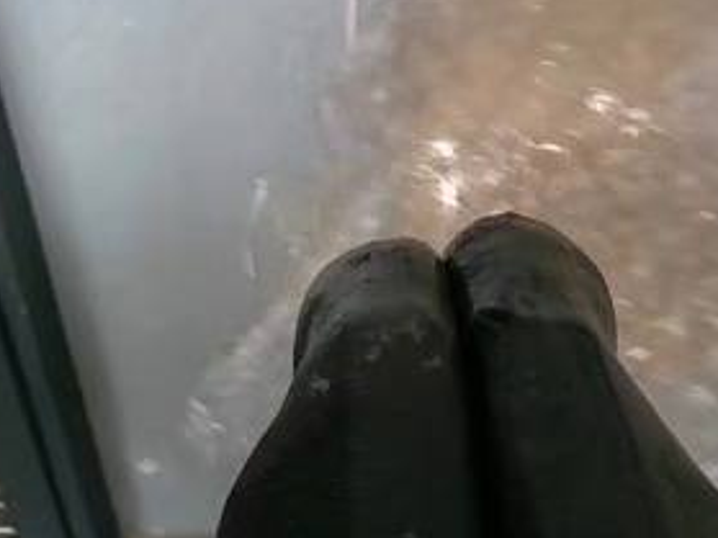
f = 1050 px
- From this vantage point, how far off is the spot at (706, 204)?
- 13.3 centimeters.
- In this photo, does the spot at (274, 426) lie less than 20 centimeters from the point the shot was taken from? Return a boolean.
- True
- From the camera's point of view, is the spot at (258, 510) more than 12 centimeters away? Return a boolean.
- False
- Estimate the distance between the camera and the spot at (696, 158).
- 13.2 centimeters.
